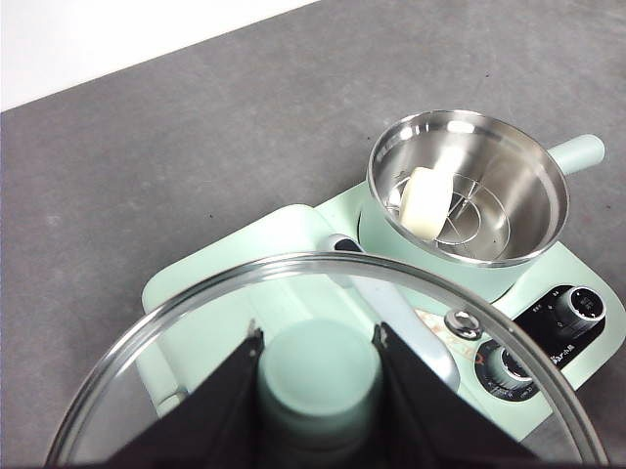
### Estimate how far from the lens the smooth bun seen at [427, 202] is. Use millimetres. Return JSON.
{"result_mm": 363}

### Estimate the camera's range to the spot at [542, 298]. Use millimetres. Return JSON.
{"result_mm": 391}

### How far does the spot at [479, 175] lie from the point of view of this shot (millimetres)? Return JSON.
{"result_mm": 407}

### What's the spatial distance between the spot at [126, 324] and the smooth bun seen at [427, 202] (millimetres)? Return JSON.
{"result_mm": 297}

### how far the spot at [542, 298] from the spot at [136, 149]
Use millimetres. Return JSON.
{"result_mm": 471}

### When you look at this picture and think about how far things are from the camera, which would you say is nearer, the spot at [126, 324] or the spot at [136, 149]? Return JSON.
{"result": "spot at [126, 324]"}

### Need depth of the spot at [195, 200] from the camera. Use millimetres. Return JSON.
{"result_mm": 503}

